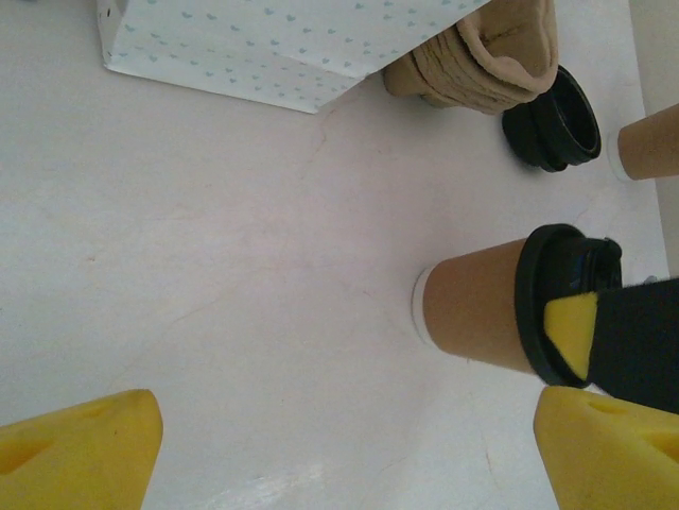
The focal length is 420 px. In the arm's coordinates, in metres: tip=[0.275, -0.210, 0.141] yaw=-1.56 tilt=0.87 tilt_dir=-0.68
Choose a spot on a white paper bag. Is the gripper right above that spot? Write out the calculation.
White paper bag: pixel (291, 53)
Where the gripper would land: (185, 369)
Gap right in the picture ≈ 0.020 m
Gap up in the picture ≈ 0.136 m
Picture right, in the arm's axes = (cos(yaw), sin(yaw)) = (cos(-1.56), sin(-1.56)) = (0.011, -1.000)
Picture up, in the arm's axes = (-sin(yaw), cos(yaw)) = (1.000, 0.011)
Move = gap right * picture right + gap up * picture up = 0.020 * (0.011, -1.000) + 0.136 * (1.000, 0.011) = (0.136, -0.019) m
Goal = tip + move = (0.275, -0.210) + (0.136, -0.019) = (0.411, -0.229) m
Length of the move = sqrt(0.136^2 + (-0.019)^2) = 0.137 m
Lined up (within 0.02 m)? 0.137 >= 0.02, so no
